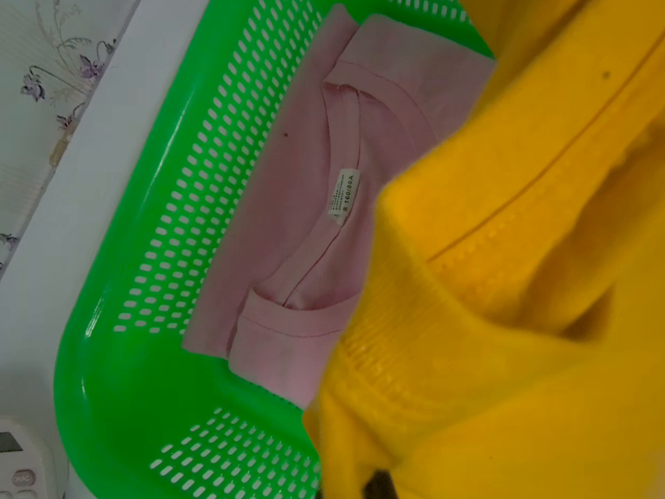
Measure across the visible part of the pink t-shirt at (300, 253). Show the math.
Physical size ≈ 27.0 cm
Edge pixels: (239, 375), (415, 28)
Apparent size = sqrt((415 - 239)^2 + (375 - 28)^2) = 389 px
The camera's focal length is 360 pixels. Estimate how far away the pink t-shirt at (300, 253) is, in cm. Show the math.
Depth = focal length * physical size / apparent size = 360 * 27.0 / 389 = 25.0 cm
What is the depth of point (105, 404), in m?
0.198
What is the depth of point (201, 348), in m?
0.252
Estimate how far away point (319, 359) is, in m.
0.243
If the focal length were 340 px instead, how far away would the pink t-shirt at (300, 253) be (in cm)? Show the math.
Depth = focal length * physical size / apparent size = 340 * 27.0 / 389 = 23.6 cm
